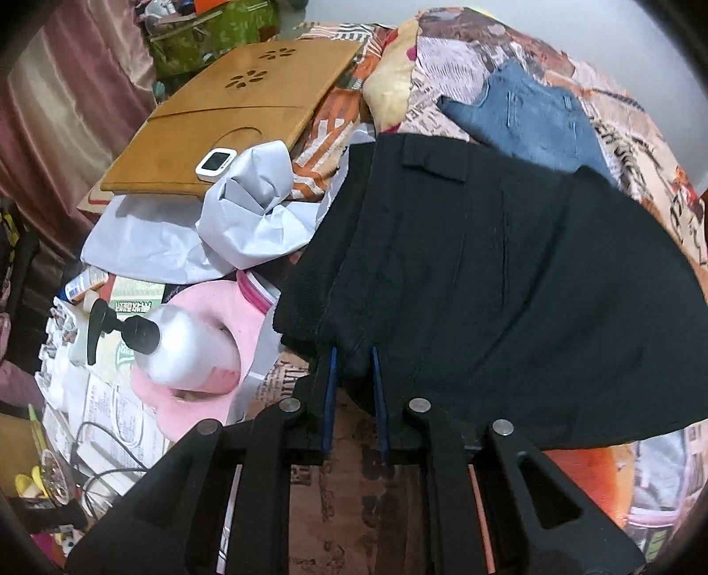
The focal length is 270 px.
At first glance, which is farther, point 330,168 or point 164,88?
point 164,88

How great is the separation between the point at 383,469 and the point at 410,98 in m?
0.350

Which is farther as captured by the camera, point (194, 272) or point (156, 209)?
point (156, 209)

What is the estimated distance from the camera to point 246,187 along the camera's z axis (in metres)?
0.226

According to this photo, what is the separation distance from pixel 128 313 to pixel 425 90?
51.6cm

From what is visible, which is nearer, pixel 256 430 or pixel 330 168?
pixel 256 430

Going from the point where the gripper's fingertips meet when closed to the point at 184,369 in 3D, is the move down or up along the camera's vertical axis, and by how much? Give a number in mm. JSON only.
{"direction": "down", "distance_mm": 28}

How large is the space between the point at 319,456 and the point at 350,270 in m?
0.094

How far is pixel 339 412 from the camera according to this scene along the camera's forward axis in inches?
4.92

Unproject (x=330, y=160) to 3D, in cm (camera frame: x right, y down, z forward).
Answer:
(-3.2, -16.1, 32.6)

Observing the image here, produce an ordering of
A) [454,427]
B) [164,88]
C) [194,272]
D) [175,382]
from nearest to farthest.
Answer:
[454,427]
[175,382]
[194,272]
[164,88]

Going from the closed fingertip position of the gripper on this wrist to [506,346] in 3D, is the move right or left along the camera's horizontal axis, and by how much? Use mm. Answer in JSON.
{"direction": "right", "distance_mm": 77}

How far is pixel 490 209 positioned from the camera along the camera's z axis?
6.15 inches

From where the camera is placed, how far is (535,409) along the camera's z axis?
100 mm

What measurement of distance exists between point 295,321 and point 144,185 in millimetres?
313

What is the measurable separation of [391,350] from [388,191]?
0.317 feet

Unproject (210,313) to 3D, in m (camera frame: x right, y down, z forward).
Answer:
(-0.152, 0.030, 0.256)

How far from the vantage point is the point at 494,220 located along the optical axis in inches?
6.03

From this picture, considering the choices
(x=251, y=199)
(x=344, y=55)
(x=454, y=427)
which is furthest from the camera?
(x=344, y=55)

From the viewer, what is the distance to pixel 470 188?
0.532 ft

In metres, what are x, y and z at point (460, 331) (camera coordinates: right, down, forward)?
(0.053, 0.023, 0.128)

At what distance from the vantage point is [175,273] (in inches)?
11.96

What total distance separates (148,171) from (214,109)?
0.467 feet

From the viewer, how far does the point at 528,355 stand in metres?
0.116

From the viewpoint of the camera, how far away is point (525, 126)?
272 millimetres

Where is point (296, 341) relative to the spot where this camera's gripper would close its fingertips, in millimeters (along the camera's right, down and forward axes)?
(-31, -5, 9)

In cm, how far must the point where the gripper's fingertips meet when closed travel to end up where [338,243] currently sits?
6.3
